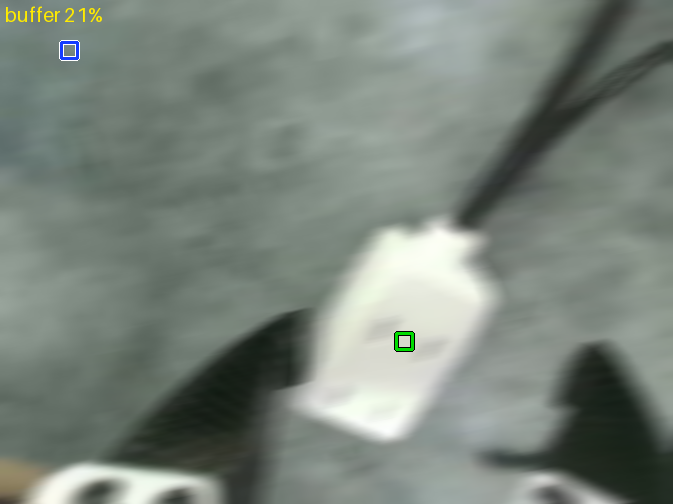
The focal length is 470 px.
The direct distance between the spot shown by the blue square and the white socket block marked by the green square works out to 98 millimeters.
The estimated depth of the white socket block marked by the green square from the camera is 106 millimeters.
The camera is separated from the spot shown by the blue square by 104 millimeters.
